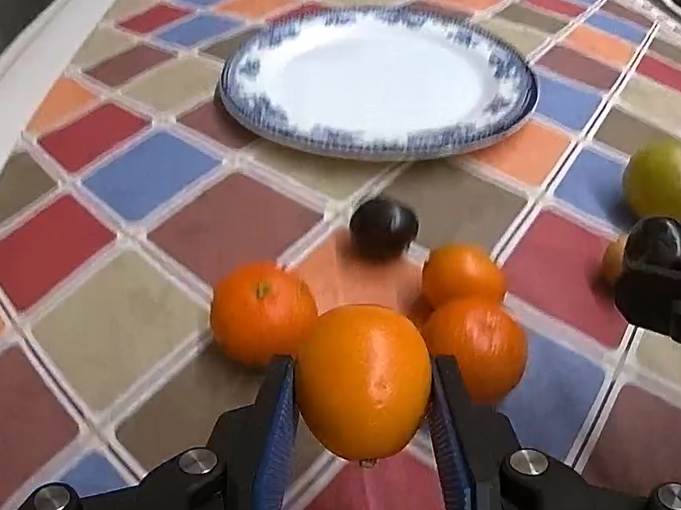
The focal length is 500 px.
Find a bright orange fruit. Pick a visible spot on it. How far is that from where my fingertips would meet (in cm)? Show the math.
Where the fingertips would meet: at (361, 373), depth ≈ 13.1 cm
Bright orange fruit: at (360, 363), depth ≈ 10.0 cm
Ahead = object depth − fingertip depth = 10.0 − 13.1 = -3.1 cm
Right of the fingertips ≈ 0.0 cm
Down from the fingertips ≈ -1.0 cm
Straight-line distance = √(ahead² + right² + down²) = √((-3.1)² + 0.0² + (-1.0)²) = 3.3 cm
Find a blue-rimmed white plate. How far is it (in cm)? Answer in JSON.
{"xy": [351, 82], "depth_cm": 33.2}
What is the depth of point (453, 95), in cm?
32.1
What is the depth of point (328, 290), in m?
0.216
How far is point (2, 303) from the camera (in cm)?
20.2
